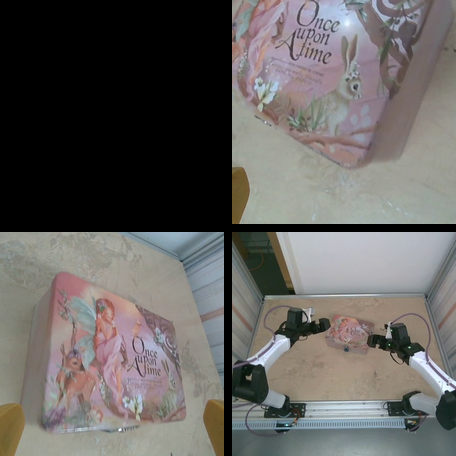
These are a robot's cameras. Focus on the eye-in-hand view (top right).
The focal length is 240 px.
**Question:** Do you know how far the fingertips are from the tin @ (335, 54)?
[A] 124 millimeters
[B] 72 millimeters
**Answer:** [A]

